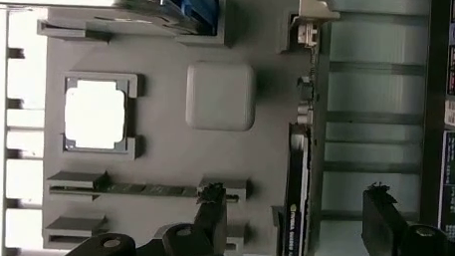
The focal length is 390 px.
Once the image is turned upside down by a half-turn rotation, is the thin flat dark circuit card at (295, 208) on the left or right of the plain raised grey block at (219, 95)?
left
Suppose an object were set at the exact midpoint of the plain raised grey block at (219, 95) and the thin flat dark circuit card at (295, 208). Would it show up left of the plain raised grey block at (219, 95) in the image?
no
